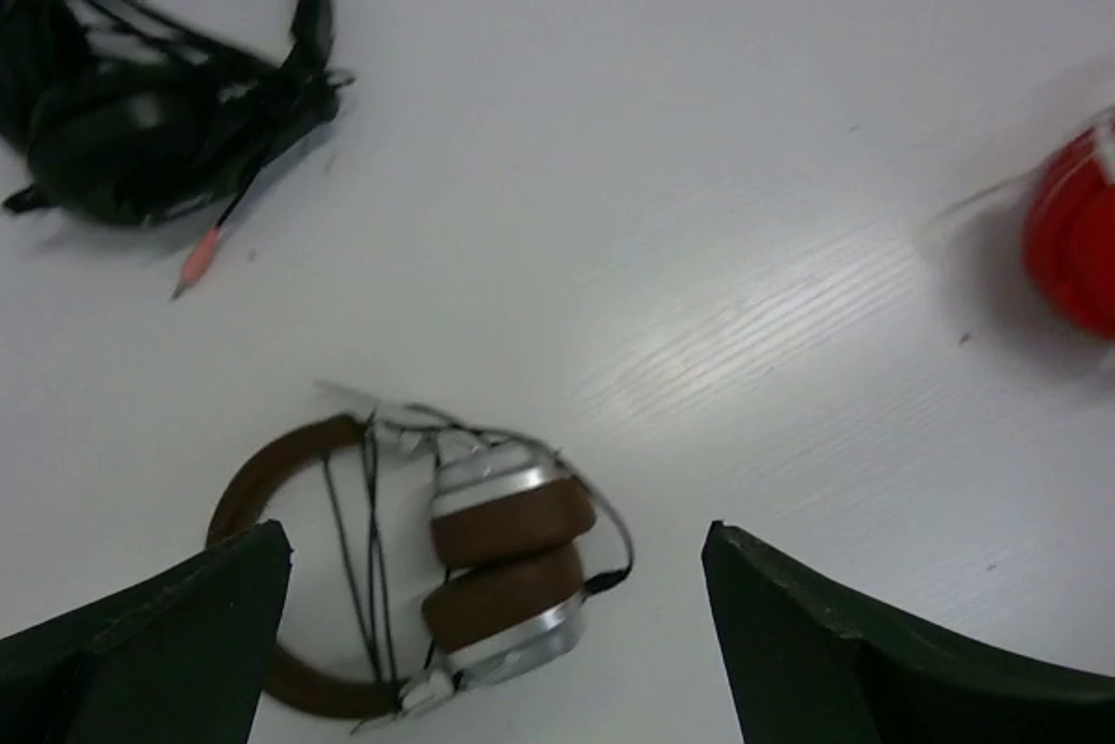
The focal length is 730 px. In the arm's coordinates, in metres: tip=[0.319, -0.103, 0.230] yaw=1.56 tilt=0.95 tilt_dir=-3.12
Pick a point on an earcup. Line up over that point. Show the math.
Earcup: pixel (114, 134)
Where the gripper would land: (527, 522)
Gap right in the picture ≈ -0.180 m
Gap up in the picture ≈ 0.170 m
Picture right, in the arm's axes = (cos(yaw), sin(yaw)) = (cos(1.56), sin(1.56)) = (0.011, 1.000)
Picture up, in the arm's axes = (-sin(yaw), cos(yaw)) = (-1.000, 0.011)
Move = gap right × picture right + gap up × picture up = -0.180 × (0.011, 1.000) + 0.170 × (-1.000, 0.011) = (-0.172, -0.178) m
New position = tip + move = (0.319, -0.103) + (-0.172, -0.178) = (0.147, -0.281) m
Length of the move = √((-0.172)² + (-0.178)²) = 0.248 m
Already lined up (within 0.02 m)? 0.248 ≥ 0.02, so no
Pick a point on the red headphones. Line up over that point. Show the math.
Red headphones: pixel (1071, 218)
Where the gripper would land: (527, 522)
Gap right in the picture ≈ 0.245 m
Gap up in the picture ≈ 0.132 m
Picture right, in the arm's axes = (cos(yaw), sin(yaw)) = (cos(1.56), sin(1.56)) = (0.011, 1.000)
Picture up, in the arm's axes = (-sin(yaw), cos(yaw)) = (-1.000, 0.011)
Move = gap right × picture right + gap up × picture up = 0.245 × (0.011, 1.000) + 0.132 × (-1.000, 0.011) = (-0.129, 0.246) m
New position = tip + move = (0.319, -0.103) + (-0.129, 0.246) = (0.190, 0.143) m
Length of the move = √((-0.129)² + 0.246²) = 0.278 m
Already lined up (within 0.02 m)? 0.278 ≥ 0.02, so no
